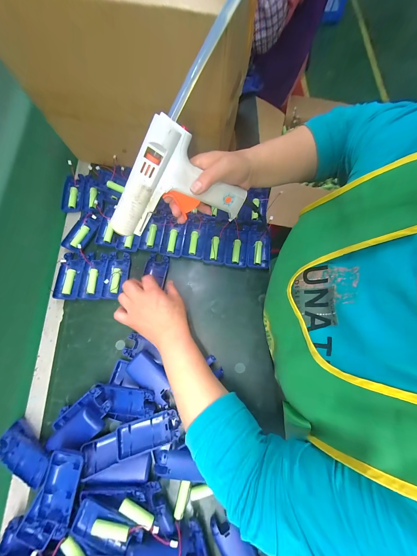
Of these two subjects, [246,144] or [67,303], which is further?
[246,144]

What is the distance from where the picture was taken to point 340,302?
0.752ft

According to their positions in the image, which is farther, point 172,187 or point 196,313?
point 196,313

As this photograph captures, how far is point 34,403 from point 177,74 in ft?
1.878

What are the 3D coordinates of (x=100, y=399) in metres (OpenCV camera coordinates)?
(-0.176, 0.199, 0.343)

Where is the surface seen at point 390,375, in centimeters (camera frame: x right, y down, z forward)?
(14.9, 8.0, 17.2)

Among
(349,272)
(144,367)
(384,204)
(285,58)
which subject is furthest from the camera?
(285,58)

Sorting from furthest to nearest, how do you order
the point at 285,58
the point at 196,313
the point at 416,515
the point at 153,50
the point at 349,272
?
1. the point at 285,58
2. the point at 196,313
3. the point at 153,50
4. the point at 349,272
5. the point at 416,515

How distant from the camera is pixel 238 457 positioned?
0.785ft

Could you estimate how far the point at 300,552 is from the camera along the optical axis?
18.0cm

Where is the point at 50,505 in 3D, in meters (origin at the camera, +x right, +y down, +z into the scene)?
(-0.219, 0.315, 0.290)

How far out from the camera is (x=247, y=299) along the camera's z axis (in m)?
0.417

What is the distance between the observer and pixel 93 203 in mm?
455

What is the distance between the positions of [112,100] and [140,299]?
0.322m

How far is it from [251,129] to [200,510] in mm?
886

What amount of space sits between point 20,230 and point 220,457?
615mm

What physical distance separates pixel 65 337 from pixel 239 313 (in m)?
0.332

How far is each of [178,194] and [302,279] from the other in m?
0.215

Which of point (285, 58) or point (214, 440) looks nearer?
point (214, 440)

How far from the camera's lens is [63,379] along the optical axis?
1.237ft

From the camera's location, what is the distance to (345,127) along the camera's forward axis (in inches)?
11.86

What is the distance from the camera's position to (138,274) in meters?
0.431

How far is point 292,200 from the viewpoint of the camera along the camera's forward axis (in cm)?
58.2
